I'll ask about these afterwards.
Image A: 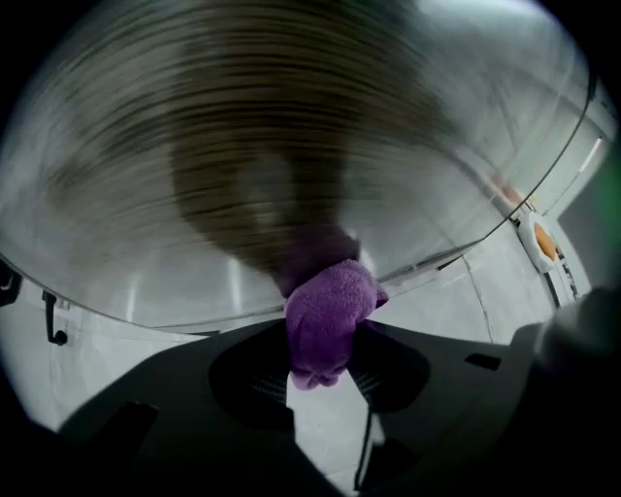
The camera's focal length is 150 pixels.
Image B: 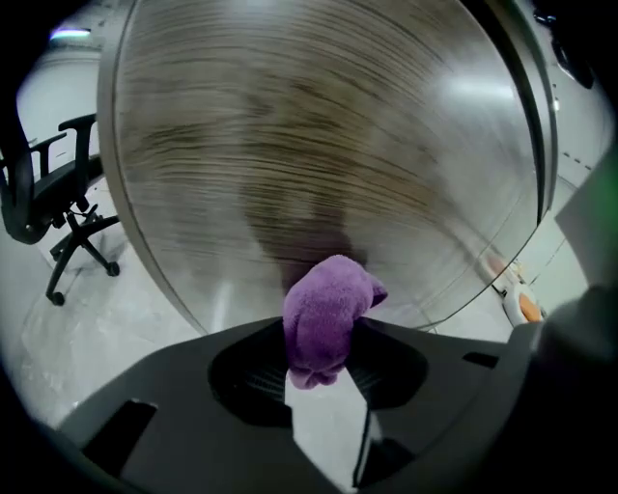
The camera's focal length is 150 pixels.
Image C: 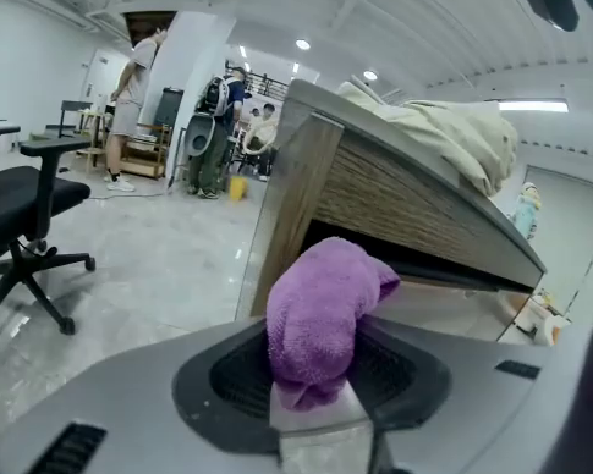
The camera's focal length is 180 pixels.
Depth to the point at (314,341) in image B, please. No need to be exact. 3 in or so.
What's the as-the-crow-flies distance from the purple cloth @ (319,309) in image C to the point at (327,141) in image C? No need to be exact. Approximately 3 in.
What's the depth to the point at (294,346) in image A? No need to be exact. Estimated at 3 in.
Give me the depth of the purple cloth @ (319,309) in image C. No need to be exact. Approximately 3 in.
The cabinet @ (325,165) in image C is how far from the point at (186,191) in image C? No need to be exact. Close to 97 in.
